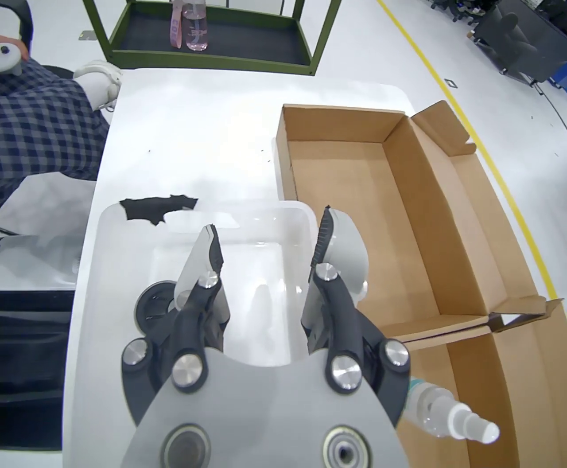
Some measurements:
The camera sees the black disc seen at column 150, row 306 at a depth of 186 millimeters.
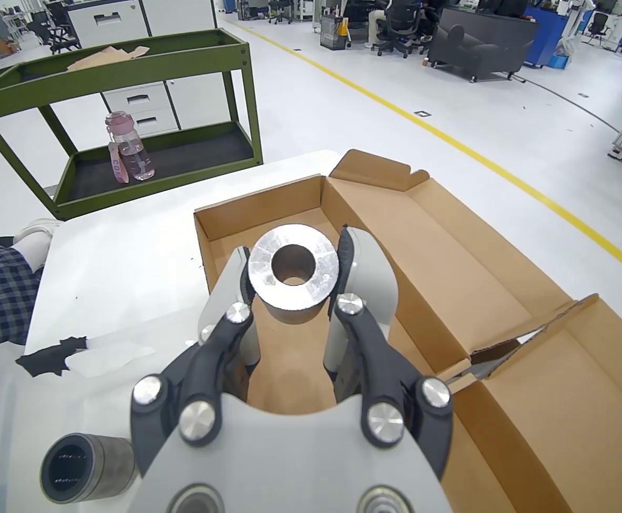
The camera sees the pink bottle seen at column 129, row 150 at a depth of 759 millimeters.
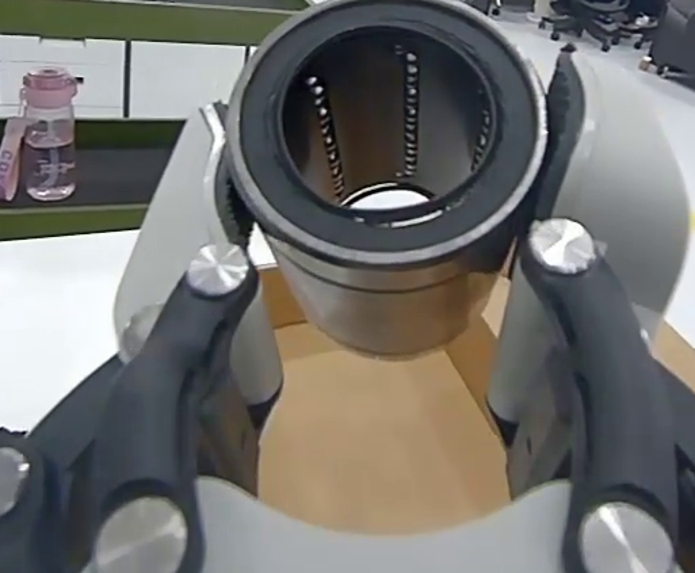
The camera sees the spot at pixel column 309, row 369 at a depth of 577 millimeters.
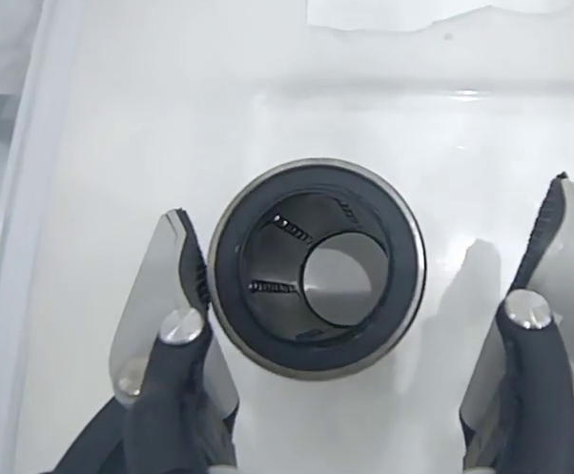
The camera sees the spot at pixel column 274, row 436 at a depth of 171 millimeters.
